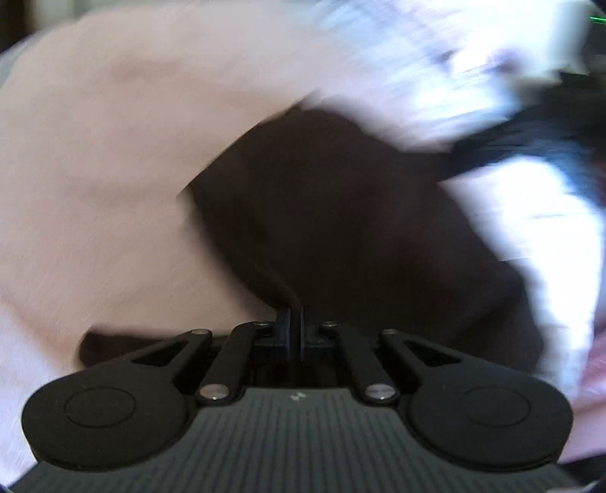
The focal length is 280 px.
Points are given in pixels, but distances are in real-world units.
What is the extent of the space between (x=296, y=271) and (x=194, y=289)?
0.264ft

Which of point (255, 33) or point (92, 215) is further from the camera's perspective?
point (255, 33)

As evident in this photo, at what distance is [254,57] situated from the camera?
45.7cm

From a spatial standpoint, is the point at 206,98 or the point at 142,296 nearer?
the point at 142,296

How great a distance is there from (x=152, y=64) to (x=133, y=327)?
46.1cm

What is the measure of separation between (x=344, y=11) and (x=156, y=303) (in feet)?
3.933

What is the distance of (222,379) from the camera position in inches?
2.62

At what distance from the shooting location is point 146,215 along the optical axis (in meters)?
0.228

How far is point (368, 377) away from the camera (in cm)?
6.7

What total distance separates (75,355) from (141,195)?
6.15 inches

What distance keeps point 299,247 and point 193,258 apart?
0.087 m

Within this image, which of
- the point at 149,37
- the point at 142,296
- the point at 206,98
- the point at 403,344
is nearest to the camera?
the point at 403,344

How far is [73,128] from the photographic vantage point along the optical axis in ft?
0.888

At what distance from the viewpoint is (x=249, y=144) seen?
27.8cm

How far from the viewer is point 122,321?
0.177 meters

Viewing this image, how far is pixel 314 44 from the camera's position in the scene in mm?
556

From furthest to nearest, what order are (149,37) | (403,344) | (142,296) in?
1. (149,37)
2. (142,296)
3. (403,344)

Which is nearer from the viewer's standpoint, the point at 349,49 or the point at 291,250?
the point at 291,250

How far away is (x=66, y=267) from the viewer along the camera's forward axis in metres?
0.182

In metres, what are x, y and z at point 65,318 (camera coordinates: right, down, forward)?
(-0.179, 0.056, 0.161)

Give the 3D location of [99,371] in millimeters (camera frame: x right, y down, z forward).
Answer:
(-55, 35, 59)

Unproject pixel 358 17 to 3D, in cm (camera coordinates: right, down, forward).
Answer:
(24.1, -88.1, 81.5)

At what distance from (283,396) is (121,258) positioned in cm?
20.0
